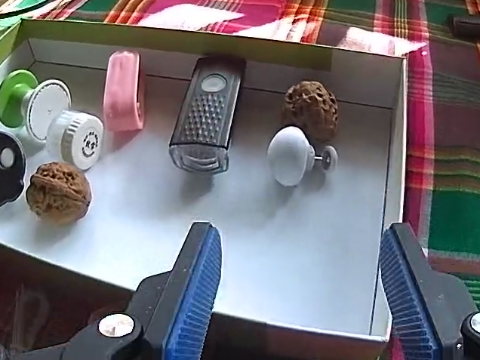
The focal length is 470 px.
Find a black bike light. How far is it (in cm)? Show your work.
Location: (210, 110)
Edges: (179, 109), (233, 118)
Apparent size = sqrt((233 - 179)**2 + (118 - 109)**2) = 55 px
True size ~ 2.7 cm
Distance from the camera = focal length * true size / apparent size = 470 * 2.7 / 55 = 23.1 cm
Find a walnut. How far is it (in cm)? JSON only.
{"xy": [56, 189], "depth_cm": 18.0}
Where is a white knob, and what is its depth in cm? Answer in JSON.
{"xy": [295, 151], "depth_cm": 20.1}
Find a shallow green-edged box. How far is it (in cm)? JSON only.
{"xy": [395, 186], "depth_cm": 18.7}
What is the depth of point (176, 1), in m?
0.340
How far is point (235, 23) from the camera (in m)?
0.318
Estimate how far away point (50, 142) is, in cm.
20.0
